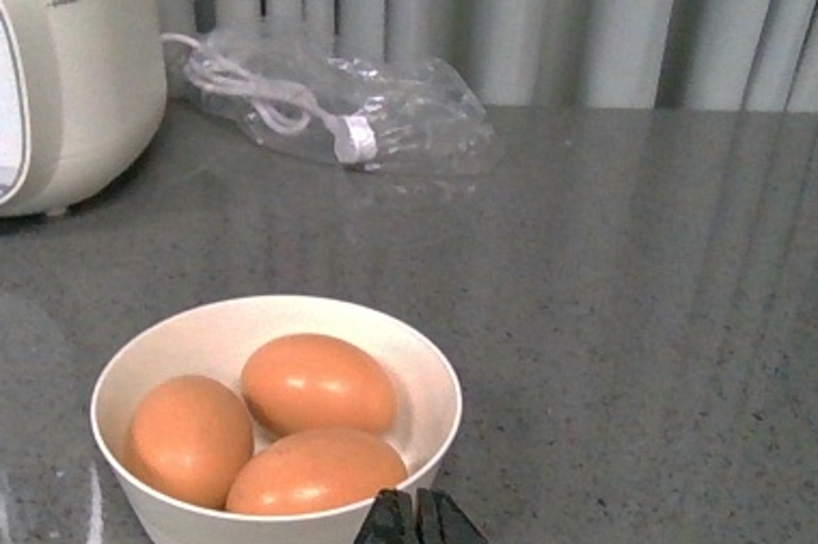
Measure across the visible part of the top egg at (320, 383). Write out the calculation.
True span ~ 5.3 cm
Edges: (242, 385), (391, 382)
Span in the image = sqrt((391 - 242)**2 + (385 - 382)**2) = 149 px
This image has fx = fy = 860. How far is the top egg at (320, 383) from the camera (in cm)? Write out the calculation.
Depth = focal length * true span / span in the image = 860 * 5.3 / 149 = 30.6 cm
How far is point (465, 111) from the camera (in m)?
0.567
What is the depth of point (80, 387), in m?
0.360
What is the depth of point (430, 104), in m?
0.559
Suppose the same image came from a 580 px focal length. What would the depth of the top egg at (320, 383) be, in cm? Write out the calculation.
Depth = focal length * true span / span in the image = 580 * 5.3 / 149 = 20.6 cm
